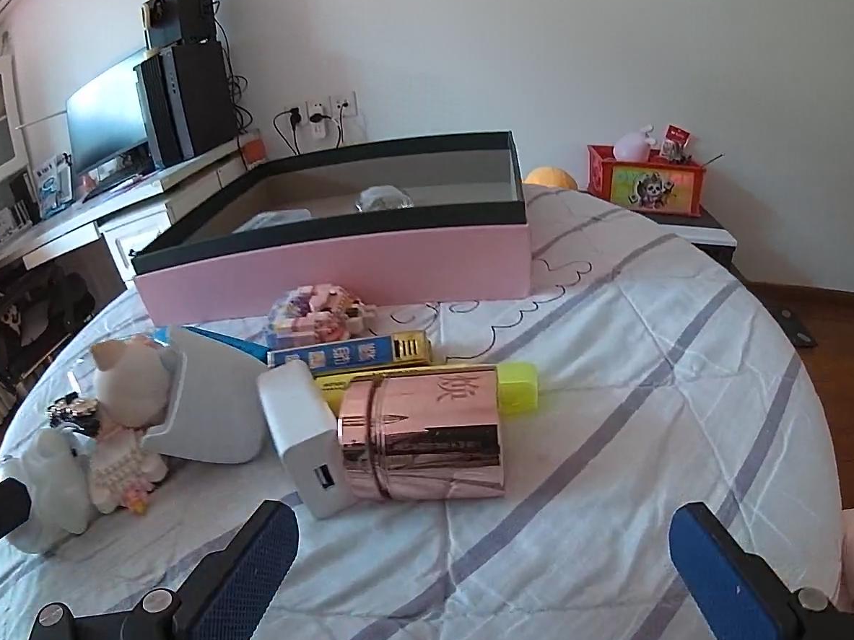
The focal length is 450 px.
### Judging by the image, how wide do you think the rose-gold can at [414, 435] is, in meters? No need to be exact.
Close to 0.05 meters.

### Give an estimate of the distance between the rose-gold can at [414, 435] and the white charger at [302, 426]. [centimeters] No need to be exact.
roughly 4 centimeters

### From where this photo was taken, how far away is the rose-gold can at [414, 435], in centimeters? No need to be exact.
About 13 centimeters from the camera.

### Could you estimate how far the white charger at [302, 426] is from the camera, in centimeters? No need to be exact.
That's 14 centimeters.

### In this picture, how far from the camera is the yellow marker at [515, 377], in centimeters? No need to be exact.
Depth: 18 centimeters.

